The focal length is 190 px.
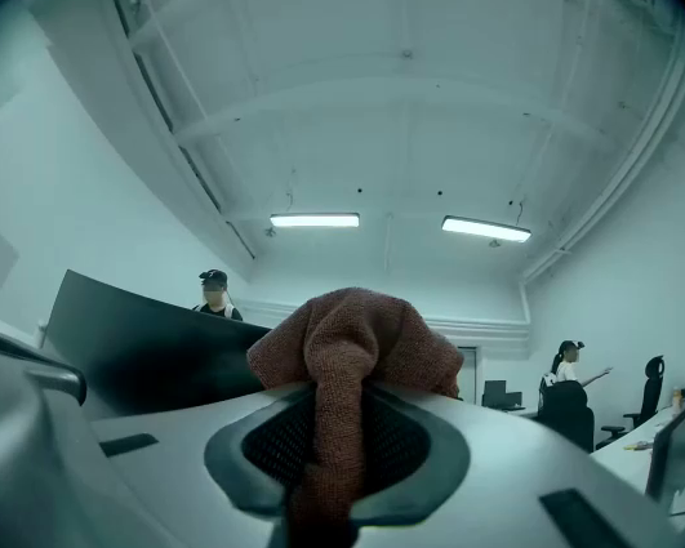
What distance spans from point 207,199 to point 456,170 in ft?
11.926

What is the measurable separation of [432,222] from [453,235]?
431 millimetres

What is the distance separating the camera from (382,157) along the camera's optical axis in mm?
2134

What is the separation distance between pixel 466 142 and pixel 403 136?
0.714 meters

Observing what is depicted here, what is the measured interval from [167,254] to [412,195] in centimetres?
332.6

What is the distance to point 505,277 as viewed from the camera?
2.900m

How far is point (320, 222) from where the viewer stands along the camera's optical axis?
2.376 metres

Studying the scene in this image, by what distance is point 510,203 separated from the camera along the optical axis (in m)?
2.147

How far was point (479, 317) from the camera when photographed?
8.941 feet

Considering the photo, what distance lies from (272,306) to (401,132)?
3165 mm

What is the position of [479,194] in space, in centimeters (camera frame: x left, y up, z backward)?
(-181.3, 107.8, -219.8)

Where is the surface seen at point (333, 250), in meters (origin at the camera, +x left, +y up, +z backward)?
(0.170, 0.439, -3.648)

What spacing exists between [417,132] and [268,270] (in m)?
3.484

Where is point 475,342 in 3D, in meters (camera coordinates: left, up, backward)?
(-2.270, -1.148, -2.839)

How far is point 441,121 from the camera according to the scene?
5.331 ft

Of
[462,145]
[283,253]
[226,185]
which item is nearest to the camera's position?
[462,145]

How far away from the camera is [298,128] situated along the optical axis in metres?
1.958

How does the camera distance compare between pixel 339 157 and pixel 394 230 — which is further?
pixel 394 230

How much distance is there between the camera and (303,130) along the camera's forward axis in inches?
78.02

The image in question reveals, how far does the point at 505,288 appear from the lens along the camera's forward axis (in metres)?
2.827

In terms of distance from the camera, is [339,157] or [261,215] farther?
[261,215]

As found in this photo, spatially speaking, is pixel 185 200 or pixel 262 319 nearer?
pixel 185 200

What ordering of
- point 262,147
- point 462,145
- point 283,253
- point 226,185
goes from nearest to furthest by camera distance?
1. point 462,145
2. point 262,147
3. point 226,185
4. point 283,253
